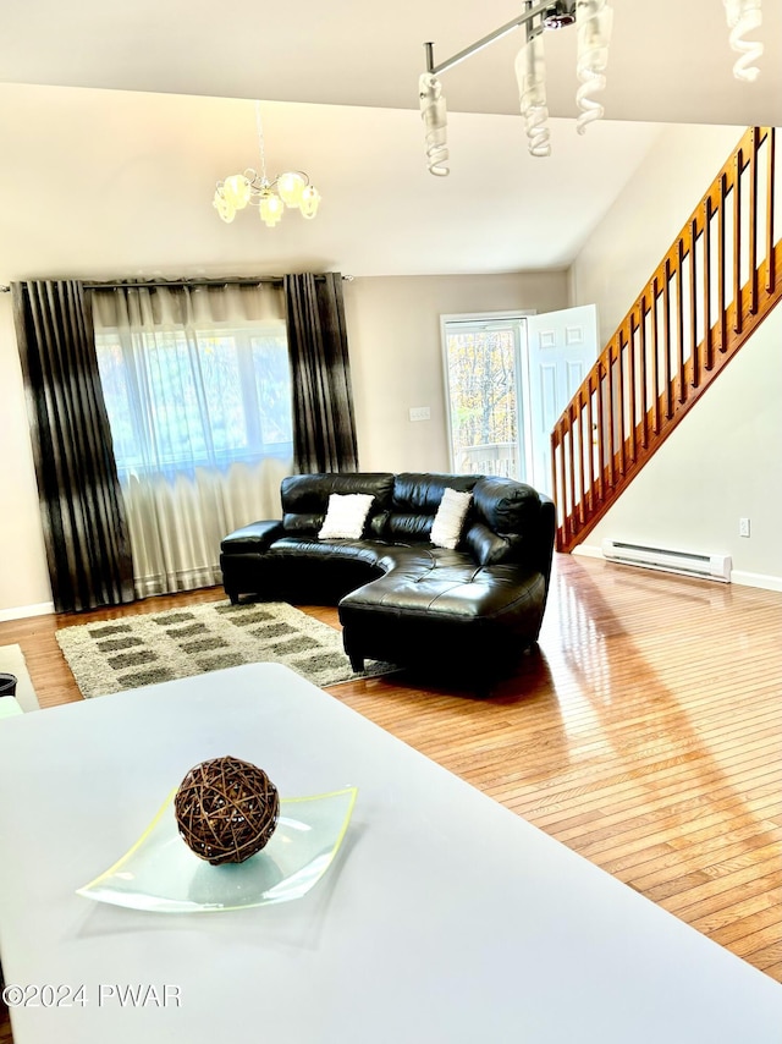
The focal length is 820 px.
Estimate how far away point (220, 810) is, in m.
1.128
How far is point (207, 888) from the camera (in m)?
1.129
